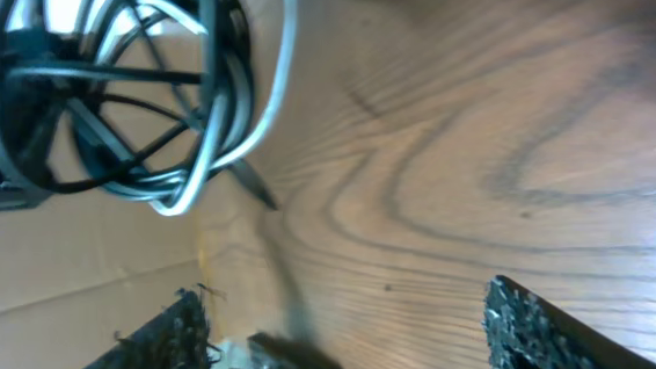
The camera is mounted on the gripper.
Give me the depth of the point at (351,64).
0.276 m.
How much distance lies between the point at (351,64) and the point at (571,152), point to point?
0.166 m.
What depth does the camera see the point at (542,260) at?
0.175 m.
How much distance separates the camera from the point at (373,67)?
0.256 m.
the depth at the point at (5,345)?
0.767 m.
